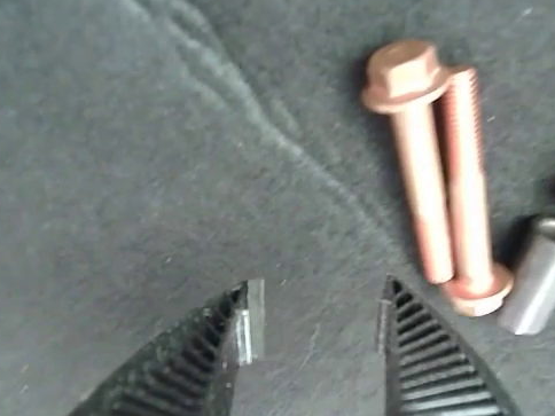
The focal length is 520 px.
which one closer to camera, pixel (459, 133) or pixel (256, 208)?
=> pixel (459, 133)
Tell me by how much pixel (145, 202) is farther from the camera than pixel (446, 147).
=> around 2.9 cm
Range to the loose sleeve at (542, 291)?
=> around 13.9 cm
